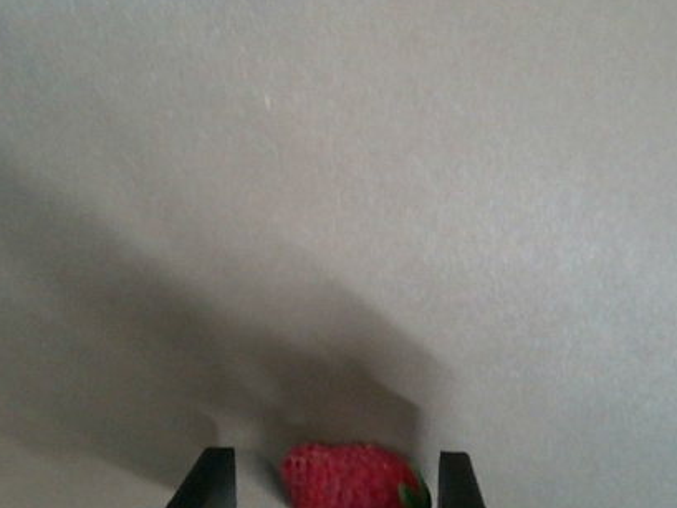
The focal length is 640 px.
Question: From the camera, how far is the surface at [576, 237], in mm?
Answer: about 152 millimetres

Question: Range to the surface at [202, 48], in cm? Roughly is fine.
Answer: about 14 centimetres

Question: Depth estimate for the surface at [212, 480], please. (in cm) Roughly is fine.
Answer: about 14 centimetres

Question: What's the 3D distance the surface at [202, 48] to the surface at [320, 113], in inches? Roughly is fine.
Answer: about 1 inch

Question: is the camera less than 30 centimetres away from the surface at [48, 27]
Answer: yes

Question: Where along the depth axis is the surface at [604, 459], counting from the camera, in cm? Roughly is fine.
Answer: about 16 centimetres

